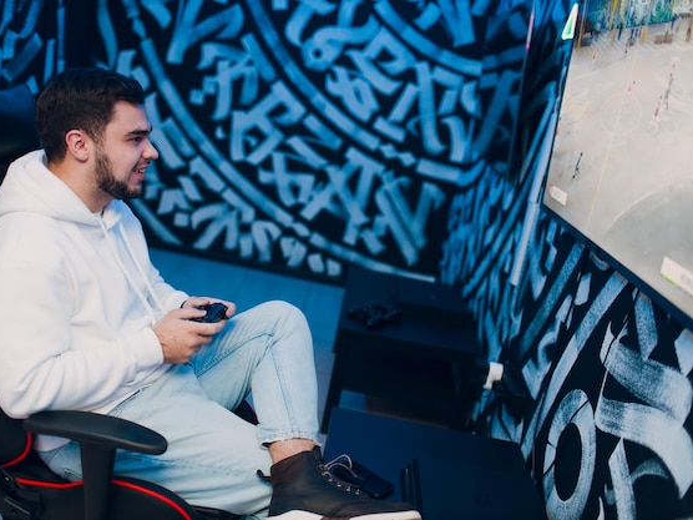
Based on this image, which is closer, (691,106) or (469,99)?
(691,106)

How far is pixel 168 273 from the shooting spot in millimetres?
3714

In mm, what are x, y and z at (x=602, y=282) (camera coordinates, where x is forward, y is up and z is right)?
(1398, -48, 542)

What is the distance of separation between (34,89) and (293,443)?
2458 millimetres

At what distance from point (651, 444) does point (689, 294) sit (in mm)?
295

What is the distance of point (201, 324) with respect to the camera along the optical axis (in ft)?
4.61

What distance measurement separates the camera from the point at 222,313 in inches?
59.9

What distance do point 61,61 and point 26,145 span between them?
2.17 metres

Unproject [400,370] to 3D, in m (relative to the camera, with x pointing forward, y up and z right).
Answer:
(2.61, -0.44, 0.21)

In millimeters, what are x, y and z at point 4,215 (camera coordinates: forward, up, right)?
(1337, 92, -705)

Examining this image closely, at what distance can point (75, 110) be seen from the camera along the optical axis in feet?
4.80

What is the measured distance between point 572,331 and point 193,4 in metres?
3.03

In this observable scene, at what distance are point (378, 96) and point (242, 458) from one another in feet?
9.21

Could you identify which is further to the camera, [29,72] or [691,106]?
[29,72]

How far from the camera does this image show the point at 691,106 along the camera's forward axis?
1.01 metres

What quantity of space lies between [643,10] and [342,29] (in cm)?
266

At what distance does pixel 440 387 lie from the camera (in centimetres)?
254

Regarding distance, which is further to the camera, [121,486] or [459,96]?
[459,96]

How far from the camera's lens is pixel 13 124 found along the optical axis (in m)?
1.40

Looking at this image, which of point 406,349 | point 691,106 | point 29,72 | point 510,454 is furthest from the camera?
point 29,72

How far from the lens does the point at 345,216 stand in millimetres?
3983

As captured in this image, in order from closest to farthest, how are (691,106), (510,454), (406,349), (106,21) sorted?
(691,106) < (510,454) < (406,349) < (106,21)

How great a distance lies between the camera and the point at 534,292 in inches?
74.7
